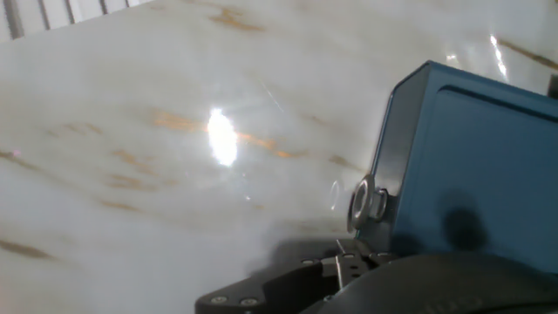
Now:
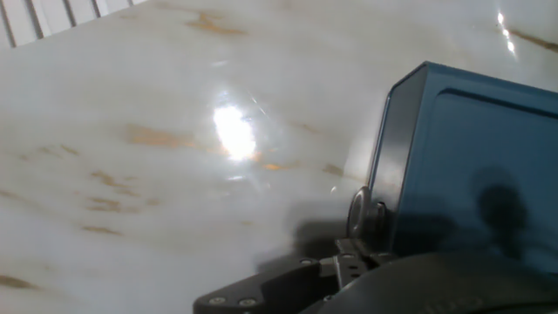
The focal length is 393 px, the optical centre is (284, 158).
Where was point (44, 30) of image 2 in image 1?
[75, 16]
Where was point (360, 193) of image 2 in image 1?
[364, 182]
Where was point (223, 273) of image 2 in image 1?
[232, 251]
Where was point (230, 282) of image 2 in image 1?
[238, 259]
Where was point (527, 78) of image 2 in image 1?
[516, 86]
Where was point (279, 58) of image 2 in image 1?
[293, 55]
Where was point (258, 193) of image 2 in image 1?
[268, 178]
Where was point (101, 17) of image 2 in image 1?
[131, 6]
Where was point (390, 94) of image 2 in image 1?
[393, 92]
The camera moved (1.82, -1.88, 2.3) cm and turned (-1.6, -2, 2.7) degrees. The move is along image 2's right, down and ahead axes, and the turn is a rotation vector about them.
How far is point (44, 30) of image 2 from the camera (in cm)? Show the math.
Same point in image 1: (75, 16)
Lens distortion: small
Without the rotation = (75, 16) rotated by (1.6, 2, -2.7) degrees = (84, 16)
Disparity in x = 84 - 44 = 40 px
Pixels from centre = 84 - 284 = -200 px
Depth = (focal length * move right - pixels from centre * move ahead) / disparity = (393 * 1.82 - (-200) * 2.3) / 40 = (715.26 - (-460)) / 40 = 1175.26 / 40 = 29.4 cm
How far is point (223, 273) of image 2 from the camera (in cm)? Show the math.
Same point in image 1: (232, 251)
Lens distortion: small
Without the rotation = (232, 251) rotated by (1.6, 2, -2.7) degrees = (250, 241)
Disparity in y = 241 - 273 = -32 px
Pixels from centre = 241 - 158 = 83 px
Depth = (focal length * move down - pixels from centre * move ahead) / disparity = (393 * (-1.88) - 83 * 2.3) / (-32) = (-738.84 - 190.9) / (-32) = -929.74 / (-32) = 29.1 cm
